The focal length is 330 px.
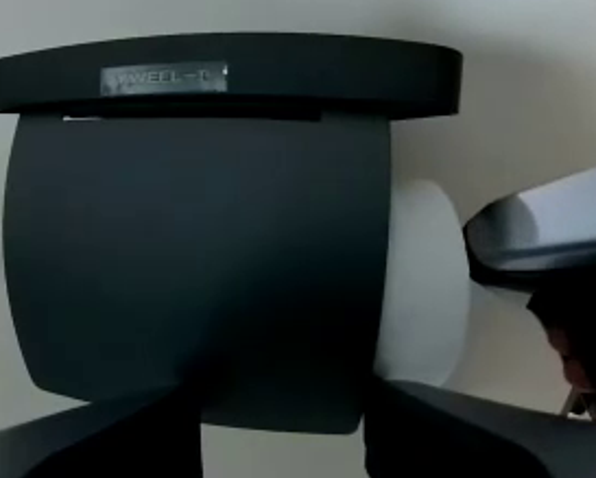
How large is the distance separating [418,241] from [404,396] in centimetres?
5.0

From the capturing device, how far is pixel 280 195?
8.9 cm

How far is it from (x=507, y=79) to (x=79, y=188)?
0.808 ft

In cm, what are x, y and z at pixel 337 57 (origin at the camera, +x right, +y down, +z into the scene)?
(1.2, -5.2, 8.8)

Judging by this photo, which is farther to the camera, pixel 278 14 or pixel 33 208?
pixel 278 14

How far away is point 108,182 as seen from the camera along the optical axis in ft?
0.302

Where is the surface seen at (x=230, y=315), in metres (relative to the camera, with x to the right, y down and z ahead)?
(-0.019, 0.022, 0.091)

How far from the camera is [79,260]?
0.301ft

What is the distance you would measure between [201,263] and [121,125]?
0.059 meters

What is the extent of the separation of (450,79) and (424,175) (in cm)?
11.2

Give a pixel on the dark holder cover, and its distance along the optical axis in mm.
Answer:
[197,249], 90 mm

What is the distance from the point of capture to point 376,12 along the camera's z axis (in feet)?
0.579

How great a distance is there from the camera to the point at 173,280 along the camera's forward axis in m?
0.090

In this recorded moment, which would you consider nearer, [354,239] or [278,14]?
[354,239]

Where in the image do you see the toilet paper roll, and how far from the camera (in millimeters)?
(422, 278), 106 millimeters

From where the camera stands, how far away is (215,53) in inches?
3.41

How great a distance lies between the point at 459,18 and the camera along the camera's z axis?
17.7 cm

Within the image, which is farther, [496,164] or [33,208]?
[496,164]

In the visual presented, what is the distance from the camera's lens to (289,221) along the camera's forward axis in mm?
99
